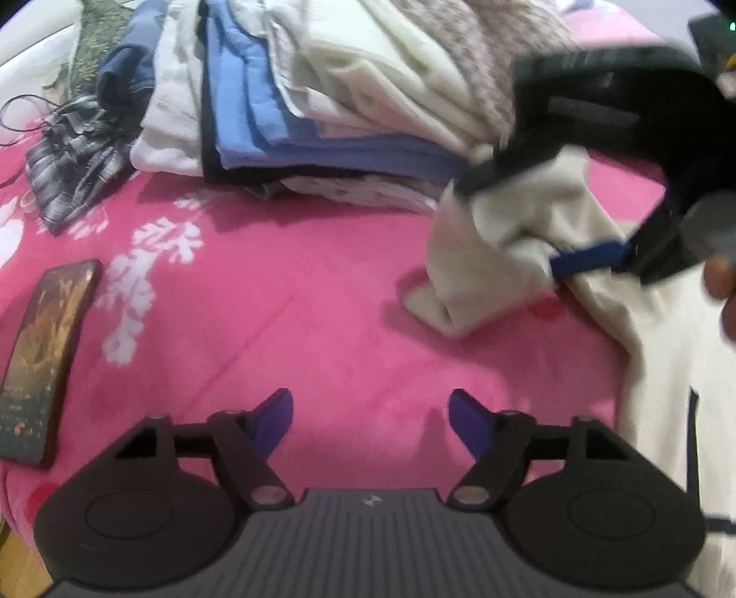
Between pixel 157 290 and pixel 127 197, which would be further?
pixel 127 197

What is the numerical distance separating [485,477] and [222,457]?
0.061 metres

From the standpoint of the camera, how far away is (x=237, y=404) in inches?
6.59

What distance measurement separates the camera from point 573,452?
6.9 cm

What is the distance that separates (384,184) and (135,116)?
279 mm

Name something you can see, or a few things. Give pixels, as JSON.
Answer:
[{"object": "dark patterned case", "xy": [43, 359]}]

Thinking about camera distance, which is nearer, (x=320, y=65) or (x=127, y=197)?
(x=320, y=65)

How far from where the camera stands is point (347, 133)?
0.203 meters

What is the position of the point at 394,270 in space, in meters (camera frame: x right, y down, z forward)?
(0.017, -0.032, 0.232)

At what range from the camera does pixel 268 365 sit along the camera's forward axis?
0.596 ft

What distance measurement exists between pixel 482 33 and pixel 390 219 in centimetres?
16.3

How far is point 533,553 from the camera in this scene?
0.138 feet

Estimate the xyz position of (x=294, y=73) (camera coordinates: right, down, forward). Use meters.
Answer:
(-0.047, -0.155, 0.175)

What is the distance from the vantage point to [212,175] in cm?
21.6

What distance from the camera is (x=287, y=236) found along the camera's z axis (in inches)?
9.48

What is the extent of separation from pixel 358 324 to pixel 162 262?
0.151 m

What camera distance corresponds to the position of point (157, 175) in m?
0.280
